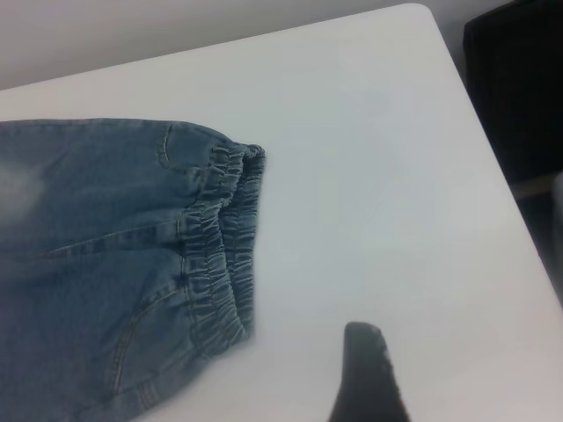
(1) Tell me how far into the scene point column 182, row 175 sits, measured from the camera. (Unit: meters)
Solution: 0.58 meters
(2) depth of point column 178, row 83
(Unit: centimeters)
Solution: 67 centimeters
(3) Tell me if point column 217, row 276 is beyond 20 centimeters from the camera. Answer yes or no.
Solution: Yes
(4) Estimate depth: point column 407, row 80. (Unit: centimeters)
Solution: 60 centimeters
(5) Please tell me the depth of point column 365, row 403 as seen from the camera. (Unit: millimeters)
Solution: 91 millimeters
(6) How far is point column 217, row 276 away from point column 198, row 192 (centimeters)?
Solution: 11 centimeters
